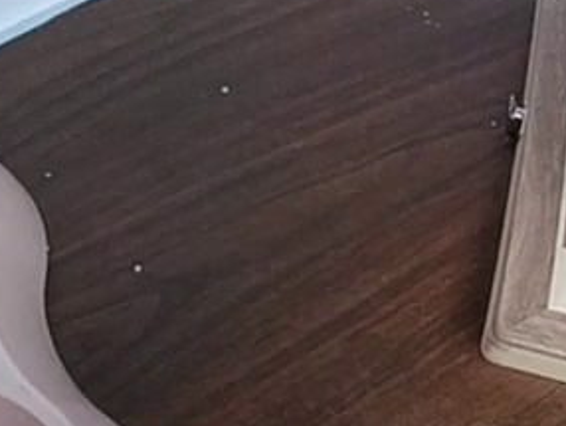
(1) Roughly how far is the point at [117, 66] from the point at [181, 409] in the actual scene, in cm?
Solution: 22.1 cm
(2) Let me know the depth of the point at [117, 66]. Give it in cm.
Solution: 39.9 cm
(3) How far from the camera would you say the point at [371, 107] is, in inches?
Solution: 14.6 in
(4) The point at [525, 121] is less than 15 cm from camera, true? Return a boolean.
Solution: false
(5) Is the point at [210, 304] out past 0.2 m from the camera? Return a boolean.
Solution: true
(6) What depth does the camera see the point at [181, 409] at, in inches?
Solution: 10.9 in
